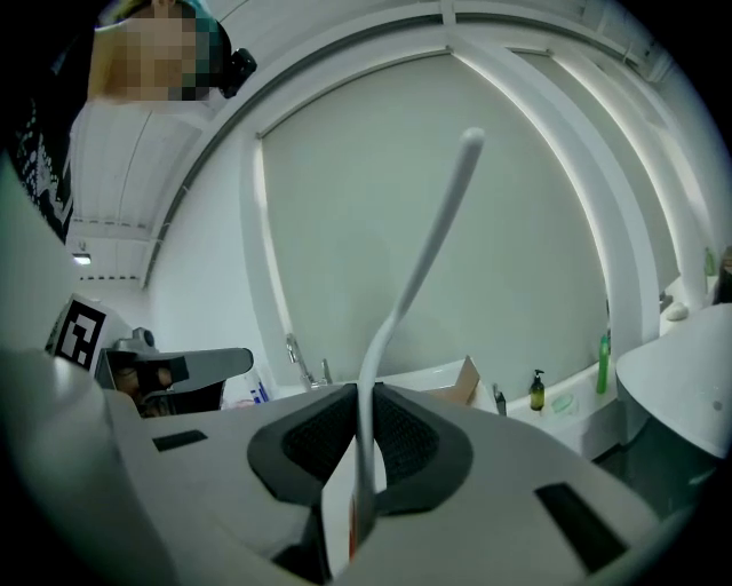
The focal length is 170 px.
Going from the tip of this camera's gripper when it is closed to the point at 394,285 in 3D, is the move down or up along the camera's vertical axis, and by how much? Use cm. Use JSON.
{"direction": "up", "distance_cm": 9.2}

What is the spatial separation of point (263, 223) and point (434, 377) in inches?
43.26

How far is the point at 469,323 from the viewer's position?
24.24 inches

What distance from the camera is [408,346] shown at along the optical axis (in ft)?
2.26

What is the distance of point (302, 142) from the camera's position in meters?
0.81

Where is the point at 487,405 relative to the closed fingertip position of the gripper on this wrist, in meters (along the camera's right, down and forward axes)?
(0.247, 0.168, 0.162)

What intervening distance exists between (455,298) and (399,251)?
0.954 feet

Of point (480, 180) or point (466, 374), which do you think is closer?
point (466, 374)

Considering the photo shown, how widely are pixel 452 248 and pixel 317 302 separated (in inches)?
24.98

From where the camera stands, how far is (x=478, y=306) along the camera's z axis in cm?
60.4

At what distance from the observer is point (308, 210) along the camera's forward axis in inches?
31.61

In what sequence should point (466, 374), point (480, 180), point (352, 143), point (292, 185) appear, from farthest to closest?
point (292, 185) → point (352, 143) → point (480, 180) → point (466, 374)

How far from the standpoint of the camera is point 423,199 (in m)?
0.65

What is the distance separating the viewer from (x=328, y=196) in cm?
76.9

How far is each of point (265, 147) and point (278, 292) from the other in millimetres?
1072

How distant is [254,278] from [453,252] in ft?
2.92

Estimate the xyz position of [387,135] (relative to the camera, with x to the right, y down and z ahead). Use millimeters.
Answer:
(97, -791, 675)

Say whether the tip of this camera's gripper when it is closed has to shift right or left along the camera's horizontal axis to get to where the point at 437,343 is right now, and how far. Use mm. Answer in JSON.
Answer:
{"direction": "right", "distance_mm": 288}

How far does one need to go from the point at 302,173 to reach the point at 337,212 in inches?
14.47

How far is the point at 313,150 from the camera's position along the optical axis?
0.79 m

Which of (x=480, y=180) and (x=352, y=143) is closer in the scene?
(x=480, y=180)

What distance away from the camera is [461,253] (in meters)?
0.62

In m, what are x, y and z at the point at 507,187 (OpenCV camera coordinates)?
(0.584, -0.451, 0.535)

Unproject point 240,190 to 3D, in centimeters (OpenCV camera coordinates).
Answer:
(-70.2, -57.9, 74.4)

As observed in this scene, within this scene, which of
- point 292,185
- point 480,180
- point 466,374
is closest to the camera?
point 466,374

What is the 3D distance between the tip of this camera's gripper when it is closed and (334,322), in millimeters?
691

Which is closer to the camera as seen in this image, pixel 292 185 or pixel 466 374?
pixel 466 374
